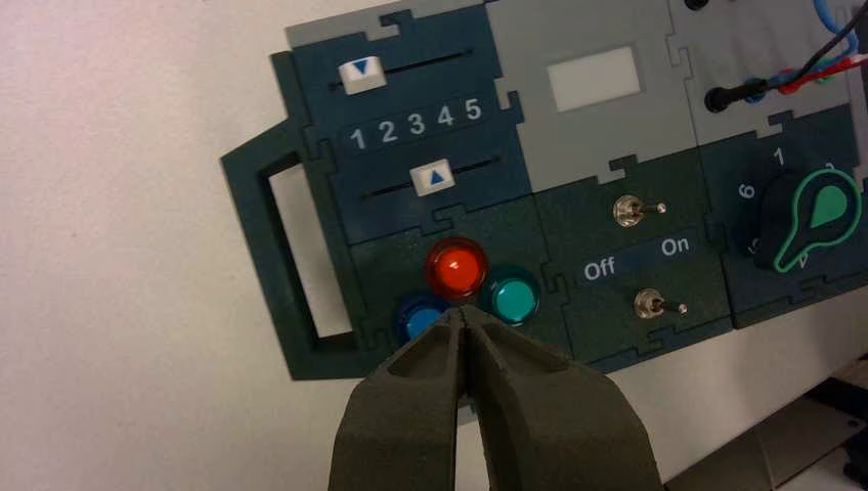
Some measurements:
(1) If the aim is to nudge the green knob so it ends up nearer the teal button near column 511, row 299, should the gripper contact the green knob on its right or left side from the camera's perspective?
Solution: right
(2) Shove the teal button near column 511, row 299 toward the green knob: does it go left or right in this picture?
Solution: right
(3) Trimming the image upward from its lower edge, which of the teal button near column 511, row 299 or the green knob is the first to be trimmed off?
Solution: the teal button
